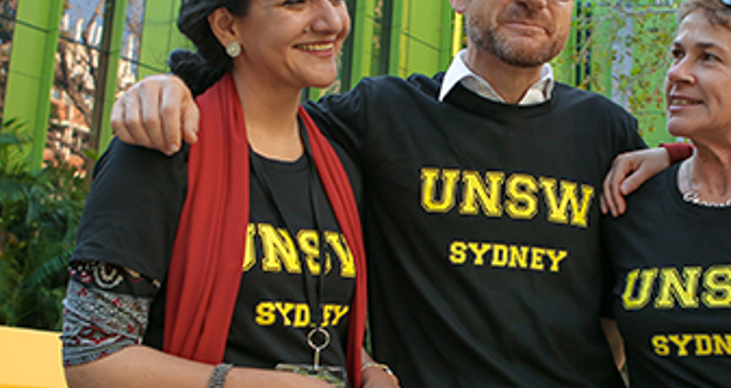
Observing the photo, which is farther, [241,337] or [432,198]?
[432,198]

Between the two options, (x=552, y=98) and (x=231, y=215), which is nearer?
(x=231, y=215)

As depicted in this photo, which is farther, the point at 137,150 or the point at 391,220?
the point at 391,220

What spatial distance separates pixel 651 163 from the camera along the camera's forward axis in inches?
112

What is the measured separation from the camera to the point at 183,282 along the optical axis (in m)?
2.21

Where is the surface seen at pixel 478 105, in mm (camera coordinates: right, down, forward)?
(294, -232, 2896)

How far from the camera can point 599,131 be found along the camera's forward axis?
299 cm

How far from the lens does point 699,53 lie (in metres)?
2.83

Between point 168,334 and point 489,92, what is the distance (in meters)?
1.12

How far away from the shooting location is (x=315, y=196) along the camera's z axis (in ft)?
7.99

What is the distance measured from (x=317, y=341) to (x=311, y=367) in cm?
6

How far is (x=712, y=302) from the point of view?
2507mm

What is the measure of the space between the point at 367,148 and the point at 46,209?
1464cm

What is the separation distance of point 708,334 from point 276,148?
1.07m

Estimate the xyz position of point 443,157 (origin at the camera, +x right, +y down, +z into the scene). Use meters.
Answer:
(0.20, -0.09, 2.81)

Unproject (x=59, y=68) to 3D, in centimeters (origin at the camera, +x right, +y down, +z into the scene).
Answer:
(-571, -237, 2218)

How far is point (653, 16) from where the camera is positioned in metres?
14.0

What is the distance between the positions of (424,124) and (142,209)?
36.1 inches

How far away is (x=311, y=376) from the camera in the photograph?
220cm

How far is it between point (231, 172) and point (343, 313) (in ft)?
1.25

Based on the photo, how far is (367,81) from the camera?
2999mm
